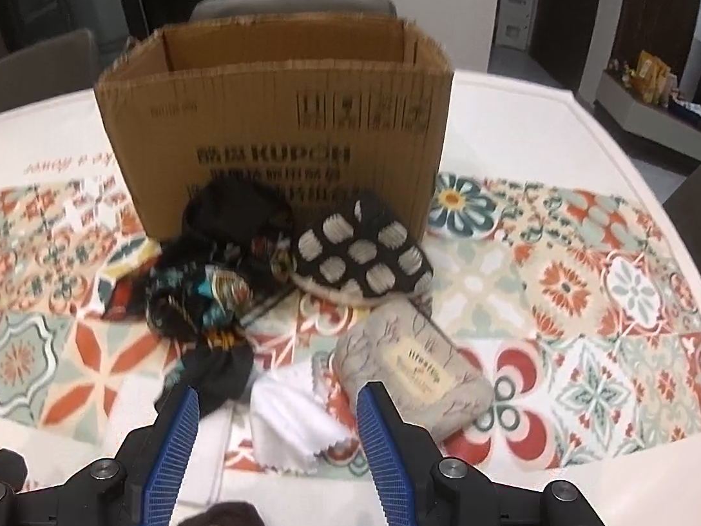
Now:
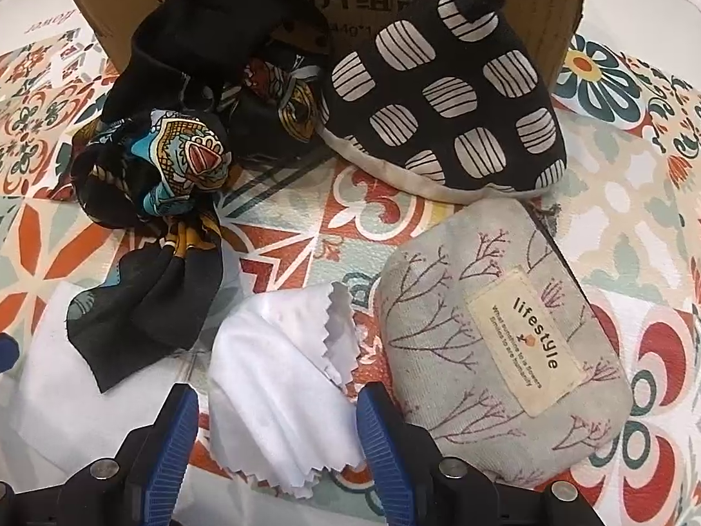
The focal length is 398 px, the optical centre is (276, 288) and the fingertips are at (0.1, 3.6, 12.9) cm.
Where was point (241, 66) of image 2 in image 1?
[250, 240]
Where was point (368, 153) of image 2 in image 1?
[319, 286]
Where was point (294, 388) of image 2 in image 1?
[298, 411]
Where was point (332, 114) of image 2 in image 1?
[298, 266]
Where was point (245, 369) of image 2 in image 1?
[270, 404]
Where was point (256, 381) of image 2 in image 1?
[277, 409]
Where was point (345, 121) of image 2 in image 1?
[306, 269]
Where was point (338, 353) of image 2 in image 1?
[319, 391]
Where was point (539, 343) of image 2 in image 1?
[427, 370]
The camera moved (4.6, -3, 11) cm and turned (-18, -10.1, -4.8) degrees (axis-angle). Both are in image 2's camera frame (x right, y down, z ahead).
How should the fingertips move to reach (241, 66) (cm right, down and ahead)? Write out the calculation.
In image 1: (250, 240)
Lens distortion: noticeable, but triangulation still works here
With the camera's turn undone = (250, 240) rotated by (18, 10.1, 4.8) degrees = (332, 103)
Disparity in x = 332 − 241 = 91 px
Pixels from centre = 332 − 276 = 56 px
Depth = (focal length × move right − pixels from centre × move ahead) / disparity = (398 × 4.6 − 56 × 11) / 91 = (1830.8 − 616) / 91 = 1214.8 / 91 = 13.3 cm
Right of the camera ≈ -1.3 cm
Down from the camera ≈ -8.4 cm
Offset = (right, down, depth) − fingertips = (-1.3, -8.4, 13.3) − (0.1, 3.6, 12.9) = (-1.4, -12.0, 0.4) cm
Is that point where the fingertips would close? no
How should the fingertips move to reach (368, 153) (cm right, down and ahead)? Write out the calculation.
In image 1: (319, 286)
Lens distortion: too large to triangulate
Estimated depth ≈ 14.5 cm
Right of the camera ≈ 3.5 cm
Down from the camera ≈ -5.2 cm
Offset = (right, down, depth) − fingertips = (3.5, -5.2, 14.5) − (0.1, 3.6, 12.9) = (3.4, -8.8, 1.6) cm
Is that point where the fingertips would close? no
